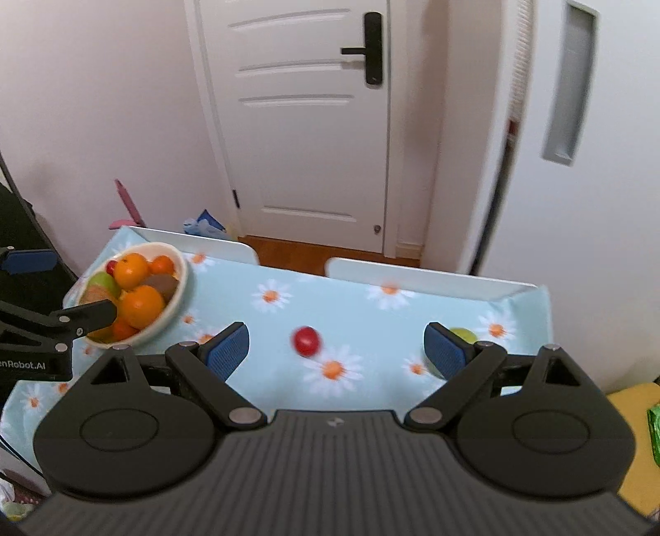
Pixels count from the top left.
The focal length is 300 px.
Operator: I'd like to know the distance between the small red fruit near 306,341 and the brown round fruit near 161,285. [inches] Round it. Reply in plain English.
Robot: The vector from the small red fruit near 306,341 to the brown round fruit near 161,285 has a length of 8in.
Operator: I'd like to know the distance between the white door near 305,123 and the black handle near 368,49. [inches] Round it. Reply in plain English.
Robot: The vector from the white door near 305,123 to the black handle near 368,49 has a length of 16in.
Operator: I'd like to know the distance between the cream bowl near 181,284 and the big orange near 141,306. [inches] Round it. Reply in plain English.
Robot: The vector from the cream bowl near 181,284 to the big orange near 141,306 has a length of 3in.
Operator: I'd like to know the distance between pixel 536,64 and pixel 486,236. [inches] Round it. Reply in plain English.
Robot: The vector from pixel 536,64 to pixel 486,236 has a length of 10in.
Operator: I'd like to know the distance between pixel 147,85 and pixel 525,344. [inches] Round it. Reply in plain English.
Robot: The vector from pixel 147,85 to pixel 525,344 has a length of 52in.
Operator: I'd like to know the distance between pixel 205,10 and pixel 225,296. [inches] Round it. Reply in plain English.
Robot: The vector from pixel 205,10 to pixel 225,296 has a length of 49in.
